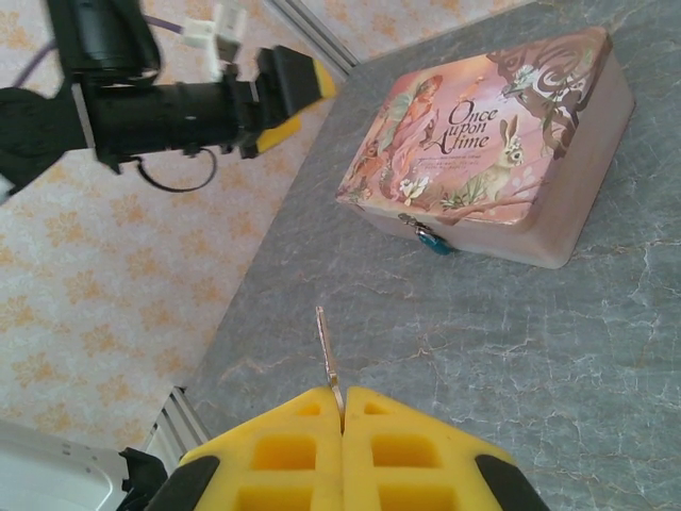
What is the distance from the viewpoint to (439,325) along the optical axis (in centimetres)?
40.8

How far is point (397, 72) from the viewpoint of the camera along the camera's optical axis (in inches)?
27.47

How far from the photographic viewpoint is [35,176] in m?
0.31

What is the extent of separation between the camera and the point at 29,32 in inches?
22.85

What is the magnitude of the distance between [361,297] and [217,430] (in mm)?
306

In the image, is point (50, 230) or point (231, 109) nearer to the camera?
point (231, 109)

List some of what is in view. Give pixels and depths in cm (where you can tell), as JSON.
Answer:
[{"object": "padlock", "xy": [433, 241], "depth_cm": 41.1}, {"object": "key", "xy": [328, 357]}, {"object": "pink box", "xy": [500, 129], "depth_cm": 34.6}]

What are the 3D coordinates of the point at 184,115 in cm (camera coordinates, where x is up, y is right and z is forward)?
(11.5, -13.5, 34.9)

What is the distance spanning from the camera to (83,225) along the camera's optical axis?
0.65 m

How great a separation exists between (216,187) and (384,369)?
49.5 centimetres

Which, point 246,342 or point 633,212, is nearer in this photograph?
point 633,212

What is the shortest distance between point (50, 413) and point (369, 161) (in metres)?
0.64

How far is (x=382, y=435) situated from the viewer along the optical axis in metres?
0.07

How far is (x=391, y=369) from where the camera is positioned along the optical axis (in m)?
0.43

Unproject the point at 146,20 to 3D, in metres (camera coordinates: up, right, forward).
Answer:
(0.185, -0.159, 0.331)

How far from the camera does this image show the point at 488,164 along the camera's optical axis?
337mm

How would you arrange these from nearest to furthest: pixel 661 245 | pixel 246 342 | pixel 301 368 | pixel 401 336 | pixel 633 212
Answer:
pixel 661 245, pixel 633 212, pixel 401 336, pixel 301 368, pixel 246 342

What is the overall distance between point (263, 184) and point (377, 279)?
0.41 m
